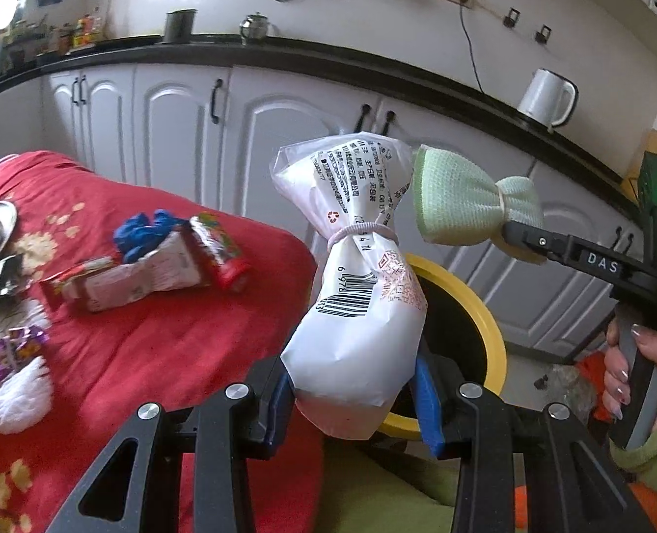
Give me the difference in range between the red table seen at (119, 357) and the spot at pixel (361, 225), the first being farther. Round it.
5 centimeters
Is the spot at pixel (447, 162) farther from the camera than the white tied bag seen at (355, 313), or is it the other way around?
The spot at pixel (447, 162)
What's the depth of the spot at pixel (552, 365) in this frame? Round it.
93 centimeters
